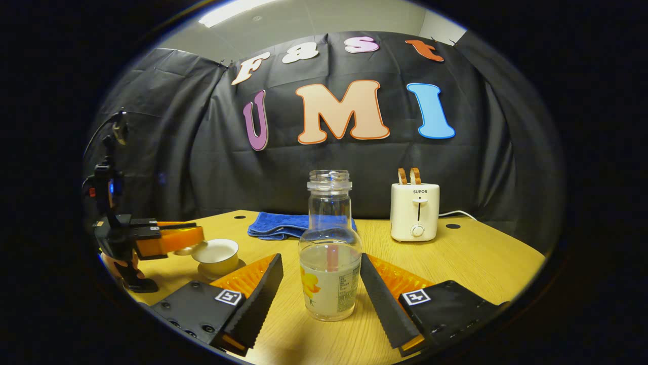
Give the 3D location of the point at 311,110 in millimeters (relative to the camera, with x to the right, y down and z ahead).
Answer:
(-56, -368, 615)

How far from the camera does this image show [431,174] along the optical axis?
513mm

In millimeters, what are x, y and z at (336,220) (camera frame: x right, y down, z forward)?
(10, 31, 129)

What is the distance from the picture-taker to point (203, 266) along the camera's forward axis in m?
0.178

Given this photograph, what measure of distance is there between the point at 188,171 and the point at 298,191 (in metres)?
0.675

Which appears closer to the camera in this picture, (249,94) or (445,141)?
(445,141)

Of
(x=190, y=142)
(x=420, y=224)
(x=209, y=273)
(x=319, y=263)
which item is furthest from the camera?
(x=190, y=142)

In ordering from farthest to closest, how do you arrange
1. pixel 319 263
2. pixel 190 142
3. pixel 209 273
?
pixel 190 142 → pixel 209 273 → pixel 319 263

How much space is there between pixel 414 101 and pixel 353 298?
0.731 m

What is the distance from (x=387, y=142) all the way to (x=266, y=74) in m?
0.814

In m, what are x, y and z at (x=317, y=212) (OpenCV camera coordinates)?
(-0.005, 0.024, 0.130)

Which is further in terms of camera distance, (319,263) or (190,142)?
(190,142)

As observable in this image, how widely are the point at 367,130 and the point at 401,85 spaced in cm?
30.6

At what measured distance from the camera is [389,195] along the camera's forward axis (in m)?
0.580

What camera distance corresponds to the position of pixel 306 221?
0.478m

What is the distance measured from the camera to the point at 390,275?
0.102 m

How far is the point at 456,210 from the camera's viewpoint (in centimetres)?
49.3

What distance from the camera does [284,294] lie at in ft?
0.612

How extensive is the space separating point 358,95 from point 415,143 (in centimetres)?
32.2

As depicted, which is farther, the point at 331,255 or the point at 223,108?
the point at 223,108

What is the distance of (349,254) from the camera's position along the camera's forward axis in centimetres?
12.2

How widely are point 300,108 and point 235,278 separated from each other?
0.714m

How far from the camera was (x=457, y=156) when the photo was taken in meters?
0.466
